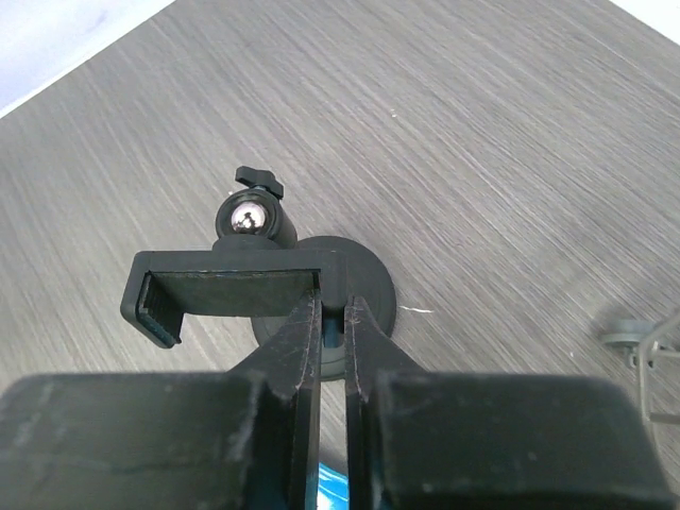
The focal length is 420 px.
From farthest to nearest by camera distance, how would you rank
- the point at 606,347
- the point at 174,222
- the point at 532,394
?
the point at 174,222 > the point at 606,347 > the point at 532,394

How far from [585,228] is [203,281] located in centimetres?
29.7

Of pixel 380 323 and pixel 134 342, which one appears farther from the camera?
pixel 134 342

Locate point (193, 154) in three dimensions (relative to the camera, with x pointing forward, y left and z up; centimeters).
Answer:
(38.6, 13.8, 9.3)

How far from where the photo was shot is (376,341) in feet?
0.318

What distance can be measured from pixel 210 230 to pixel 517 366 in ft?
0.874

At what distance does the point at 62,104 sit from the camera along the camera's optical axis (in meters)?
0.426

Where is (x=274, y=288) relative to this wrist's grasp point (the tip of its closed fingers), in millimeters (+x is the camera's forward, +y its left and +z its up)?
(-8, 20, 6)

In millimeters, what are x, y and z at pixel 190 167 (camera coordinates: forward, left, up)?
(382, 139, 80)

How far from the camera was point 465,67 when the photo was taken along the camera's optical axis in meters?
0.378

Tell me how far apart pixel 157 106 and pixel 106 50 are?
107 mm

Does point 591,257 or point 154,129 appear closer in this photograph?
point 591,257

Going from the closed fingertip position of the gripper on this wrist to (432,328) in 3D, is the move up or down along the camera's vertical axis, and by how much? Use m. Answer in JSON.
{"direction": "down", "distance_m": 0.037}

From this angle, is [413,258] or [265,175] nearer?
[265,175]

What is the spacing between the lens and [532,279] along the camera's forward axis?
0.312 meters

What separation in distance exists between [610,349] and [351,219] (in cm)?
21.2

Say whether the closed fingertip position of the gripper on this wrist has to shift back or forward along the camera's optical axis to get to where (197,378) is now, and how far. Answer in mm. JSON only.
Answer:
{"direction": "back", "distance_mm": 116}

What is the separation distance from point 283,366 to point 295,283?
59mm

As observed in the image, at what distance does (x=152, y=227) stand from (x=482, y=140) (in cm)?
29.7

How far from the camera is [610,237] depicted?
0.314m

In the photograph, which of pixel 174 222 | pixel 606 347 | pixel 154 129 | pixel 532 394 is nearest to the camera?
pixel 532 394

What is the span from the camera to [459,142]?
355 mm

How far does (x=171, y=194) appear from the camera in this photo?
1.231 feet

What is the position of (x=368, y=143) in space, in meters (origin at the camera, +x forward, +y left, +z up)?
(0.366, -0.023, 0.097)

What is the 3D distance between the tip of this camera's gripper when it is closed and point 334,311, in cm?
2.0

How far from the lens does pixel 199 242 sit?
357 mm

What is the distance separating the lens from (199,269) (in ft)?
0.442
